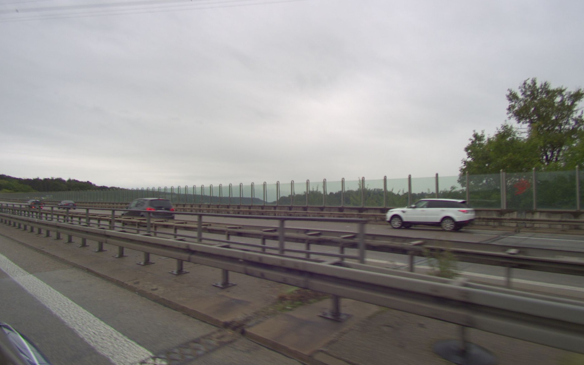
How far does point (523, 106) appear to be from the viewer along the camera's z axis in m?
36.1

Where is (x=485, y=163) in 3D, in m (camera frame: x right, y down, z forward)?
(14.94, -1.42, 25.55)

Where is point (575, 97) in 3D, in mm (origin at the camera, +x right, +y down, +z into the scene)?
(31533, -9180, 36938)

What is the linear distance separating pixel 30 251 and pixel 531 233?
22.8 metres

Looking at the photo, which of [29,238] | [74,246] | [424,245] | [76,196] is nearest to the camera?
[74,246]

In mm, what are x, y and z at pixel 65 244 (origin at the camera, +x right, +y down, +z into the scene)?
(-7538, 1989, 10875)

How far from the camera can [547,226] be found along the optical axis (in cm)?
1941

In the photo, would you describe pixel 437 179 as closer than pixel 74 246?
No

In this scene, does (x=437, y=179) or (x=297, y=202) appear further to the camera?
(x=297, y=202)

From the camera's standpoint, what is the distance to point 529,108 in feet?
127

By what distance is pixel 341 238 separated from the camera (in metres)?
13.8

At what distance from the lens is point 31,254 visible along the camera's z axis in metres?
9.15

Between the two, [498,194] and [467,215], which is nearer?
[467,215]

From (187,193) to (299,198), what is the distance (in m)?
17.7

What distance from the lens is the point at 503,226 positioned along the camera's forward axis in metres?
16.4

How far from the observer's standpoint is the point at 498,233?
16629 mm

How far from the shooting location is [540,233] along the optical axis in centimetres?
1816

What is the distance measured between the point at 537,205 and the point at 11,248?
25.7 meters

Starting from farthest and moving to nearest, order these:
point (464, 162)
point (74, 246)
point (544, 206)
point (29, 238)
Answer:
point (464, 162)
point (544, 206)
point (29, 238)
point (74, 246)

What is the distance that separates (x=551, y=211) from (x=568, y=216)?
0.83 metres

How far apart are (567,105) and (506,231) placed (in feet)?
87.2

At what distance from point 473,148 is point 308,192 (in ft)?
50.3

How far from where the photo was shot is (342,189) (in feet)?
95.2
